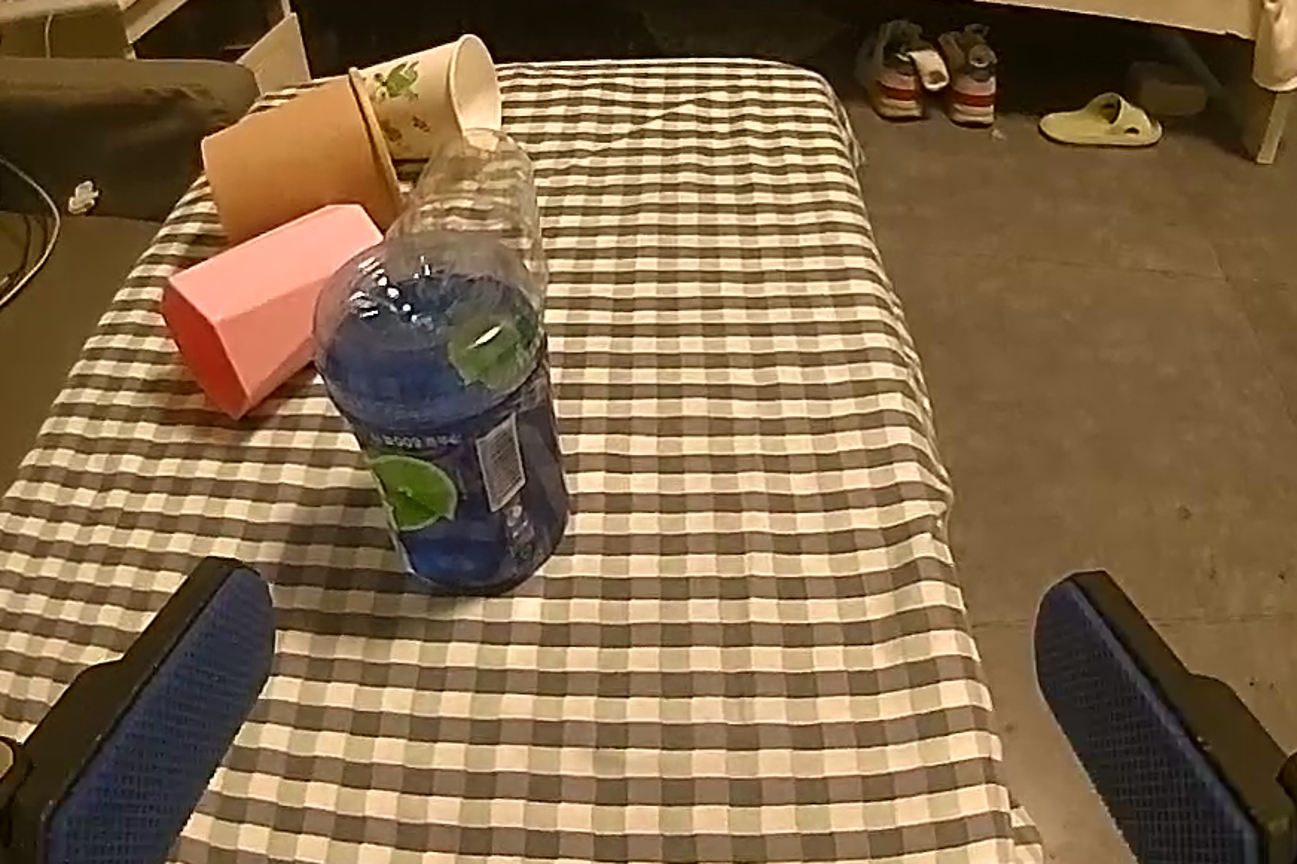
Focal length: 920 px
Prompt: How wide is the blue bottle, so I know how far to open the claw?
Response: The breadth of the blue bottle is about 6.2 centimetres.

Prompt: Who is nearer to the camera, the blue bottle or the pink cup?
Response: In this photo, of the blue bottle and the pink cup, the one closer to the camera is the blue bottle.

